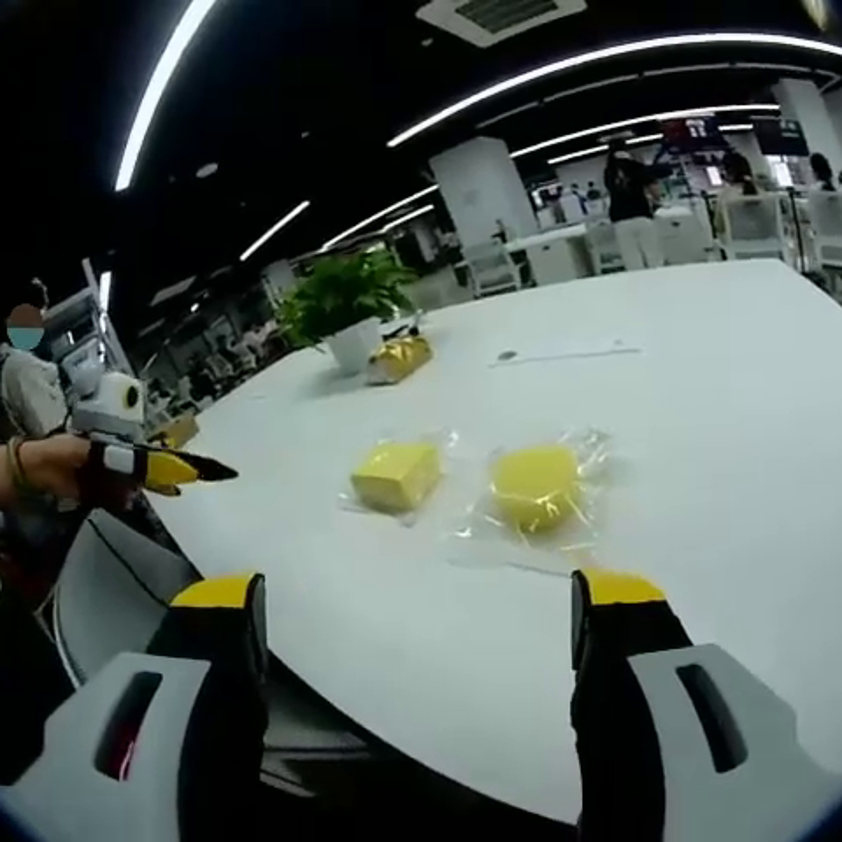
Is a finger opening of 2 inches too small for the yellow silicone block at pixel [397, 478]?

yes

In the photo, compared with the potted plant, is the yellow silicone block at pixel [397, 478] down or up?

down

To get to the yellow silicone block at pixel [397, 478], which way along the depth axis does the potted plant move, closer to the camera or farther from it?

closer

